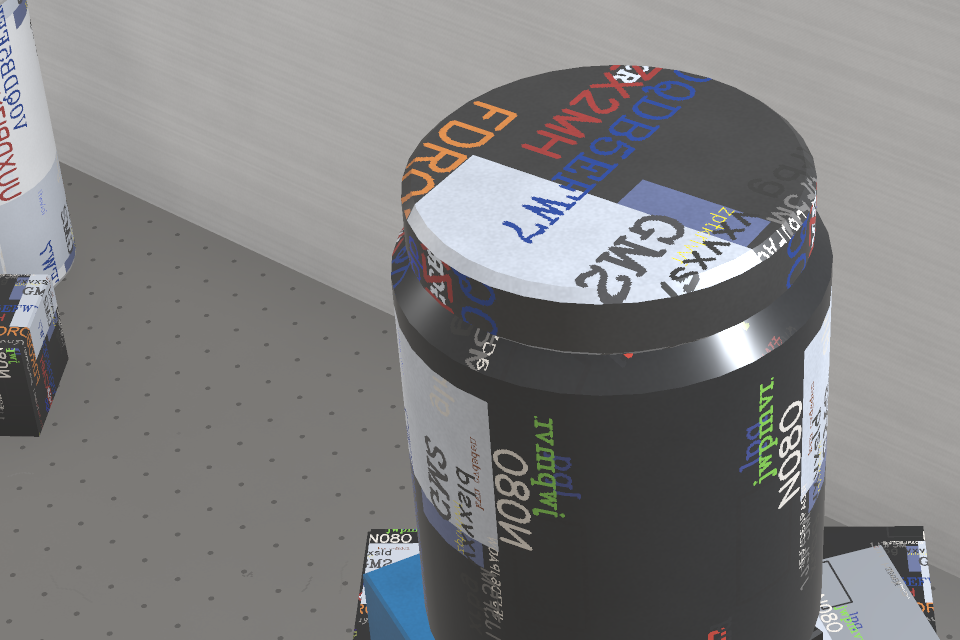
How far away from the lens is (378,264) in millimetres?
832

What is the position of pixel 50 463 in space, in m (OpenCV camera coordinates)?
(-0.139, 0.046, 0.791)

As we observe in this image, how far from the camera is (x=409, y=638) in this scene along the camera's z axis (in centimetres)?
57.4

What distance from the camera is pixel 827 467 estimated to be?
2.416 ft

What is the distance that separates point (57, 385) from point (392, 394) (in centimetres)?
11.4

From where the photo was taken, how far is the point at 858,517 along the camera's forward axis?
73.9 cm

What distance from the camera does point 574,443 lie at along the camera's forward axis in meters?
0.446

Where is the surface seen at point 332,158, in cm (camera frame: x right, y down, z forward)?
(-4.9, -5.4, 81.8)

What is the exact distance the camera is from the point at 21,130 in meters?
0.820

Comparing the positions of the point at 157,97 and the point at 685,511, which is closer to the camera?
the point at 685,511

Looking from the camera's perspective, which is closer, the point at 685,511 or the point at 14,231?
the point at 685,511

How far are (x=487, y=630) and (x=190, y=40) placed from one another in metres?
0.395

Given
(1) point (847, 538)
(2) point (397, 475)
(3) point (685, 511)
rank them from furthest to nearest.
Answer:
(2) point (397, 475), (1) point (847, 538), (3) point (685, 511)

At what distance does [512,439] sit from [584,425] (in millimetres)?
15

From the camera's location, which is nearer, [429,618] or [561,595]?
[561,595]

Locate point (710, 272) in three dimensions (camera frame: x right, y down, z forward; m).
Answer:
(0.041, -0.008, 0.432)

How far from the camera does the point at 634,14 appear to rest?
0.691 m

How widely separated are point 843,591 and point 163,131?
35.9 cm

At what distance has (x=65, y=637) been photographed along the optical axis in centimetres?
72.7

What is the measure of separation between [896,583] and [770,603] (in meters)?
0.139

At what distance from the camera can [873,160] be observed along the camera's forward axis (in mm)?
660

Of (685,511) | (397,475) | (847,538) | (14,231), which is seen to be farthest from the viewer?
(14,231)

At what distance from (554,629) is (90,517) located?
32.2 cm
